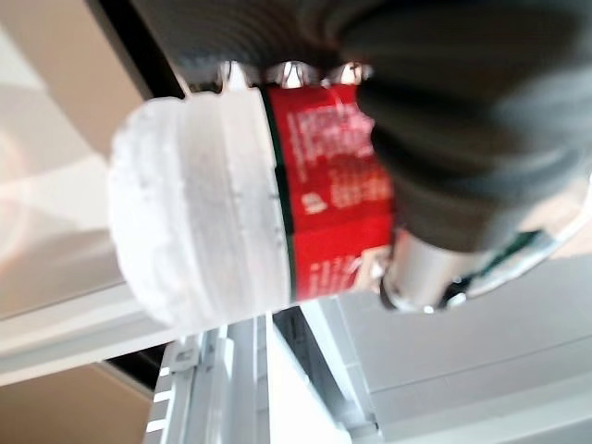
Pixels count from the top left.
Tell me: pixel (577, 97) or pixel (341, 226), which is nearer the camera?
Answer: pixel (577, 97)
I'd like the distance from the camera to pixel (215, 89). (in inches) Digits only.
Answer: 3.4
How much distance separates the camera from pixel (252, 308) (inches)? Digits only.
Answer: 3.4
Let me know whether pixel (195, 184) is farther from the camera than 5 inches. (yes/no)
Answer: no
